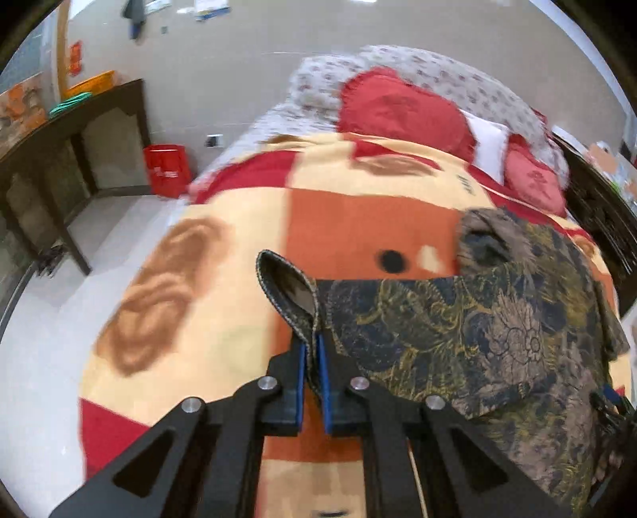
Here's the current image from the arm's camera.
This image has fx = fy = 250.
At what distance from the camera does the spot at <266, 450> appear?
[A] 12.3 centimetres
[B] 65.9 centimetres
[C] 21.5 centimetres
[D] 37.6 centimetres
A
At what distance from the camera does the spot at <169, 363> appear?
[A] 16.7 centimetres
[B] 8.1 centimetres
A
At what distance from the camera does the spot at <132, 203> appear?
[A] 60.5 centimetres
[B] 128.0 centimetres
B
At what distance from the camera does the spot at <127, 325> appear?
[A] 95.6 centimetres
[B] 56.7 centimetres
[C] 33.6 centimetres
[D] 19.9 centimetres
D
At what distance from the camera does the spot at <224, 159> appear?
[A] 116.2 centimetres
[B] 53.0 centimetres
B
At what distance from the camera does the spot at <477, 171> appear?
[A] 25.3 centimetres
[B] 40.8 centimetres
B
